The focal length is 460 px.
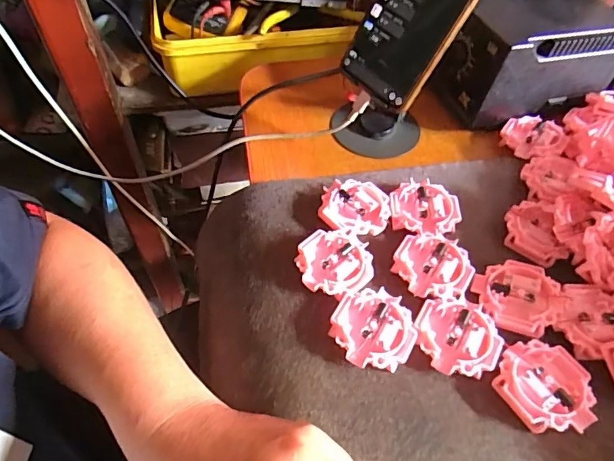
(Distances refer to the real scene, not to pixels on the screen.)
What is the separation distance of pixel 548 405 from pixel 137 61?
1.732 feet

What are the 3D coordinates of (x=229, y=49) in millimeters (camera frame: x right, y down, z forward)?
(-87, -202, 503)

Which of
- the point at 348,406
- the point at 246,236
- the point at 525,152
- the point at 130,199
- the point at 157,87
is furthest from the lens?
the point at 130,199

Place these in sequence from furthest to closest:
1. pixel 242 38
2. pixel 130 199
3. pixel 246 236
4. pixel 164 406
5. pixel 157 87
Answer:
pixel 130 199 → pixel 157 87 → pixel 242 38 → pixel 246 236 → pixel 164 406

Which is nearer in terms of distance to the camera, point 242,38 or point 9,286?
point 9,286

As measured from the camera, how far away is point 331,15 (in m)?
0.542

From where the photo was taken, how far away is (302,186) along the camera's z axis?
0.384 m

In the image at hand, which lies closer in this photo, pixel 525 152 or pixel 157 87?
pixel 525 152

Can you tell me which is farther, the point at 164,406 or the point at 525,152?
the point at 525,152

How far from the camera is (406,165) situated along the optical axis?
0.408 meters

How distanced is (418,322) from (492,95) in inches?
8.72

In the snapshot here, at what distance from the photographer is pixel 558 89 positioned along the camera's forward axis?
433 mm

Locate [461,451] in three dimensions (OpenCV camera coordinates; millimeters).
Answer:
(89, 129, 273)

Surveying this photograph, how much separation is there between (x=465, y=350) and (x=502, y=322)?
0.037 metres

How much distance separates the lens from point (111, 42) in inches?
20.86

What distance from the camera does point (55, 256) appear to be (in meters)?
0.306

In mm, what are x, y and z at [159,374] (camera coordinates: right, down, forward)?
(-86, 84, 258)

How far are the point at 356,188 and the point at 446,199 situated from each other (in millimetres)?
71

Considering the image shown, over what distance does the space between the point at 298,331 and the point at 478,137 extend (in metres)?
0.268

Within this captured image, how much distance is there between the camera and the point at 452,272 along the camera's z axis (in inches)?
12.86

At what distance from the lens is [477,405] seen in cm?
29.0

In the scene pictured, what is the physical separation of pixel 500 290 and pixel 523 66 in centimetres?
19.7

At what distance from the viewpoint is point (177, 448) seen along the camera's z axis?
21.9 cm
